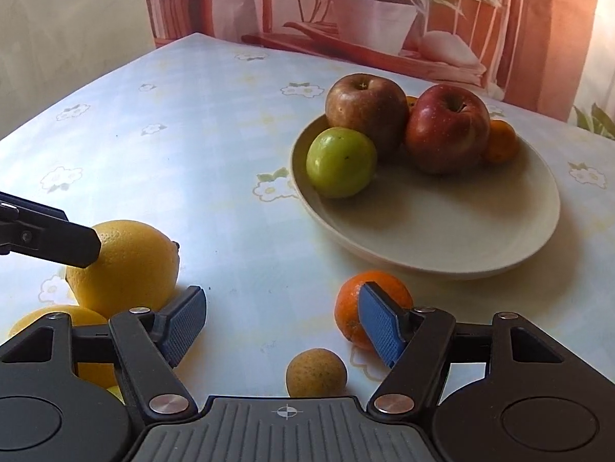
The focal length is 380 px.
<question>Which of the green apple or the small brownish fruit at (316, 372) could the wrist camera touch with a longer straight move?
A. the green apple
B. the small brownish fruit</question>
<answer>A. the green apple</answer>
<question>If you reflected this image in a mirror held along its side edge, would the reflection show the green apple to the right or left of the small orange at (503, 141)?
A. right
B. left</question>
<answer>A. right</answer>
<question>In a horizontally mirrored copy of this shot, the small orange at (503, 141) sits on which side of the green apple, left or right?
A. left
B. right</question>
<answer>A. left</answer>
<question>With view-space z negative in front of the camera, would the small brownish fruit at (316, 372) or the green apple have a z of greater magnitude? Select the green apple or the small brownish fruit at (316, 372).
A. the small brownish fruit
B. the green apple</question>
<answer>B. the green apple</answer>
<question>If a printer prints this photo starting from its bottom edge, which of the small brownish fruit at (316, 372) or the green apple gets printed first?
A. the green apple
B. the small brownish fruit</question>
<answer>B. the small brownish fruit</answer>
